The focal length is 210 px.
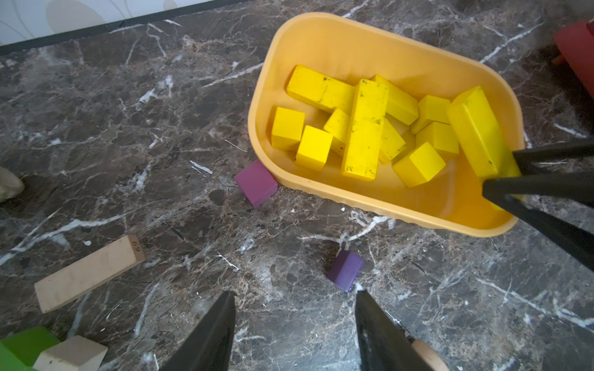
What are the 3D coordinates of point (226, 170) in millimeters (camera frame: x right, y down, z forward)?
(-73, -14, 223)

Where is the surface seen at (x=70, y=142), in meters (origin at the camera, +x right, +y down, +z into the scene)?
(-0.230, -0.040, 0.212)

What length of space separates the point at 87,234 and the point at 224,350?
0.202 metres

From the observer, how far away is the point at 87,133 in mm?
216

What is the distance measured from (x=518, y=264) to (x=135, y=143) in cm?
43.5

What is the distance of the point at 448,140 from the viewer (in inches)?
8.67

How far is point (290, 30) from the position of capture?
0.645 feet

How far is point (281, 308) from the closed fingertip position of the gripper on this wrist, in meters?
0.119

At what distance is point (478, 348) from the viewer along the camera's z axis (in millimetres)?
207

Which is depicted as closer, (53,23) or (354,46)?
(354,46)

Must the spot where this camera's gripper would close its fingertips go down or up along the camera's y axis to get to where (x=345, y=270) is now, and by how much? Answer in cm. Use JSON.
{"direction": "down", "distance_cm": 2.0}

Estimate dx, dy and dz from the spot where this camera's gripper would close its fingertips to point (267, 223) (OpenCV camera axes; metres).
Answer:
(-0.028, -0.012, 0.119)

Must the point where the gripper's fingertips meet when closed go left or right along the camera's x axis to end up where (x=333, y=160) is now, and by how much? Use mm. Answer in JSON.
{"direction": "right", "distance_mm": 44}

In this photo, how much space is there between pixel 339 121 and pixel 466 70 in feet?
0.444

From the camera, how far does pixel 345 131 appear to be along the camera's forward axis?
0.696 feet

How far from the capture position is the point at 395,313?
0.206 metres

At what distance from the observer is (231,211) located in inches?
8.40

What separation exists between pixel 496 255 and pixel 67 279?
418 mm

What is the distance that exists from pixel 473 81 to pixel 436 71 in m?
0.038

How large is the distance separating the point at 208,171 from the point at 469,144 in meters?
0.234

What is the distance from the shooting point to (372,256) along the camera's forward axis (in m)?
0.217

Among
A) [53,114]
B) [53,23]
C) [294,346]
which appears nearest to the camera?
[294,346]

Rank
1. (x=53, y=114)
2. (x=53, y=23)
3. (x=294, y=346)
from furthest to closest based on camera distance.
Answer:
(x=53, y=23) → (x=53, y=114) → (x=294, y=346)

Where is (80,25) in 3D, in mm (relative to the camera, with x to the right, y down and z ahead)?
(-271, -188, 263)

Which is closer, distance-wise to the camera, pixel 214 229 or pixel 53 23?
pixel 214 229

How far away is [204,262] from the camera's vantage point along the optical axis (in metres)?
0.200

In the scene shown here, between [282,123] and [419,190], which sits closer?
[282,123]
